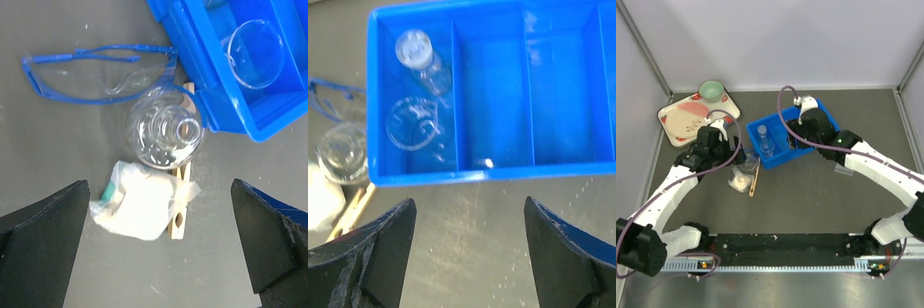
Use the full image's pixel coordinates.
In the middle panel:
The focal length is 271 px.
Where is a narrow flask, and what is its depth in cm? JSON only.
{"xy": [422, 58], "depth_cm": 28.0}
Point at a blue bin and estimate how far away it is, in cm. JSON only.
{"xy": [566, 166], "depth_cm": 25.9}
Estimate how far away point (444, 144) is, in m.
0.36
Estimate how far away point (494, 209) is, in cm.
34.9
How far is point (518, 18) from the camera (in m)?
0.31
